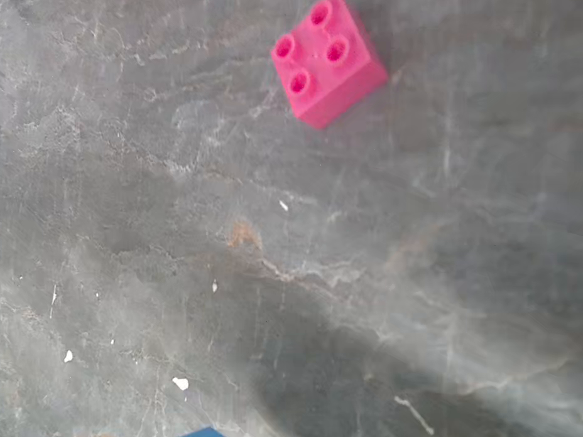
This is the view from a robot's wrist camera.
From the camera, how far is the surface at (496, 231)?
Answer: 6.0in
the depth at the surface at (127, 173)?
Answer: 10.0in
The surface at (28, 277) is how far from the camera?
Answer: 12.3in
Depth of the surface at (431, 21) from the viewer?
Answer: 6.8in
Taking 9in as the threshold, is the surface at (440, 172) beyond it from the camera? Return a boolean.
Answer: False
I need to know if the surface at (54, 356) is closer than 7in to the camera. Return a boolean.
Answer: False
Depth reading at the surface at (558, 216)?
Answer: 5.8in
